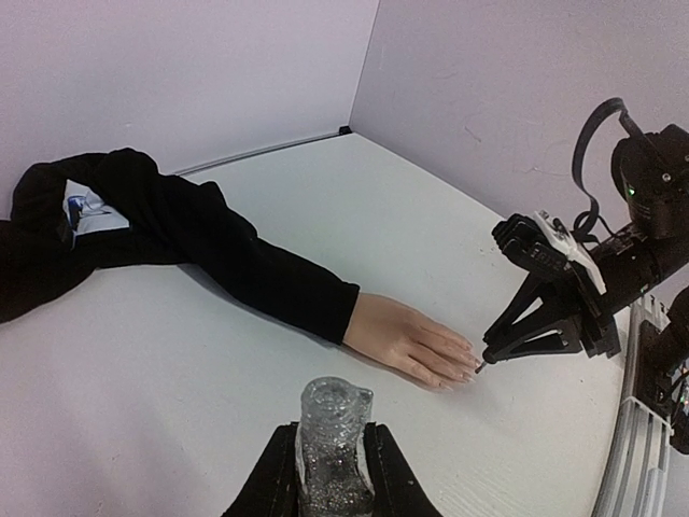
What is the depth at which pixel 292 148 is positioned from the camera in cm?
69.8

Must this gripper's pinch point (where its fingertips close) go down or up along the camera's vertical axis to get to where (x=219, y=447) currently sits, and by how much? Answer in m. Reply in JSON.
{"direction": "down", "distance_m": 0.106}

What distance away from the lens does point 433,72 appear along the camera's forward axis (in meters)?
0.683

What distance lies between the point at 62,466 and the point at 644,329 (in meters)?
0.786

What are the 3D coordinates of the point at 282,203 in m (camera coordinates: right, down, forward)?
(-0.078, -0.072, 0.540)

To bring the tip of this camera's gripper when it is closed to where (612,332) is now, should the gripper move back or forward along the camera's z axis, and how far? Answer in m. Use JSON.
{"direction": "forward", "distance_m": 0.117}

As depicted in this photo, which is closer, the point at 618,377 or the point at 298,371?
the point at 298,371

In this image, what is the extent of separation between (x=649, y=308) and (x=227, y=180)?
31.77 inches

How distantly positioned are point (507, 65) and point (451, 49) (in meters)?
0.122

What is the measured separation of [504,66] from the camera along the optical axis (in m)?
0.580

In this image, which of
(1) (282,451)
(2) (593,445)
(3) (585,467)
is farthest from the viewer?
(2) (593,445)

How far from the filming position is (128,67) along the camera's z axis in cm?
41.8

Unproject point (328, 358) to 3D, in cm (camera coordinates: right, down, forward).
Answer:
(-0.6, 10.4, 34.7)

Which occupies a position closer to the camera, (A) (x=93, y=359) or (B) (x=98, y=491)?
(B) (x=98, y=491)

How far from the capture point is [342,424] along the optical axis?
0.255 feet

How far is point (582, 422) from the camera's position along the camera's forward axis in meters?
0.324

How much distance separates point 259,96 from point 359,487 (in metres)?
0.675

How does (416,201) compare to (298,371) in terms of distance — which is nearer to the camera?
(298,371)

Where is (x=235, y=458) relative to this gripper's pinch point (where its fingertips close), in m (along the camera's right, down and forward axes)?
(-0.080, 0.112, 0.159)

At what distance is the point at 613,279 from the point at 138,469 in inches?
15.38

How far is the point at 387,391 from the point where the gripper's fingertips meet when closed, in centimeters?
25.5

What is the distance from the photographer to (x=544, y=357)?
0.397 m

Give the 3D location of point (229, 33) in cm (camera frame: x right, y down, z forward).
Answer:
(-17.0, -35.1, 50.4)

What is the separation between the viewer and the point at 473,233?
588mm

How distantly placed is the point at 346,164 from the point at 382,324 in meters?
0.410

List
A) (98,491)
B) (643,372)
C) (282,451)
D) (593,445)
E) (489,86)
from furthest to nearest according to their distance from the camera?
1. (489,86)
2. (643,372)
3. (593,445)
4. (98,491)
5. (282,451)

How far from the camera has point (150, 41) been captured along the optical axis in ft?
1.369
